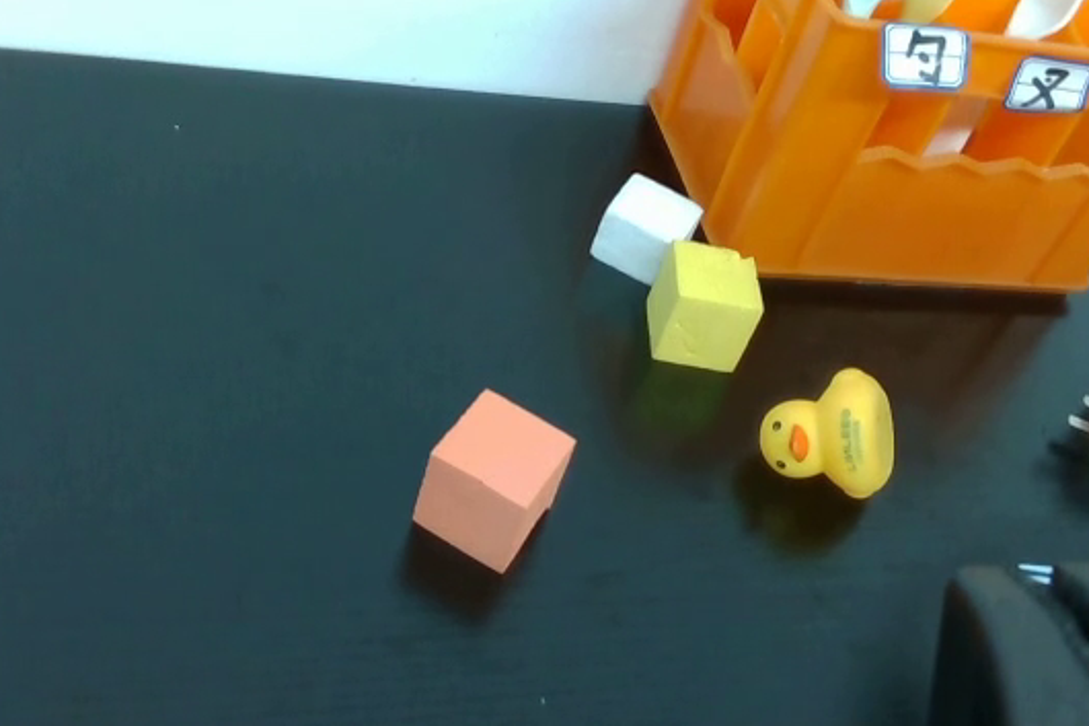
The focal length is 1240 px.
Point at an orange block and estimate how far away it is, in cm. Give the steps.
Position in the image: (494, 472)
Edge pixels: (453, 543), (529, 414)
Size in pixels = √((529 - 453)² + (543 - 414)²) = 150 px
Physical size ≈ 5.1 cm
Depth = focal length · physical size / size in pixels = 1240 · 5.1 / 150 = 42.2 cm
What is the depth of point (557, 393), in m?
0.49
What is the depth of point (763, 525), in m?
0.47
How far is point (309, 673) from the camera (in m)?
0.38
